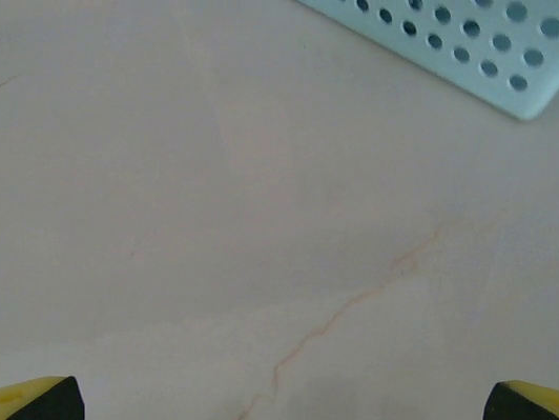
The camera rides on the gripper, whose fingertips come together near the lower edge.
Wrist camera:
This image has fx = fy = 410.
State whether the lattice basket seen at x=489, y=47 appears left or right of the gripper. It's right for the lattice basket seen at x=489, y=47.
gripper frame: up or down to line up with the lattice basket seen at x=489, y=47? Go up.
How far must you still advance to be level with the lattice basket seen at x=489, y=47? I'd say 14.3 centimeters.
